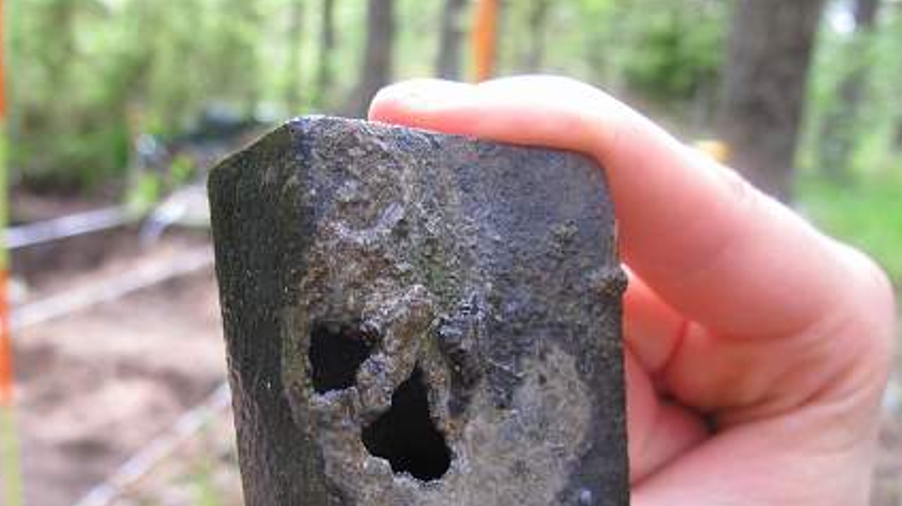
Q1. Would you mind estimating how wide the hole in artifact at 409,434 is, in cm?
A1. 1.2cm

Q2. What's the distance to the corroded metal block from the camera position, in cm?
A2. It's 17.8cm away.

Q3. Estimate the camera's range to the hole in artifact at 409,434. I need it in cm.
A3. Estimated at 18.2cm.

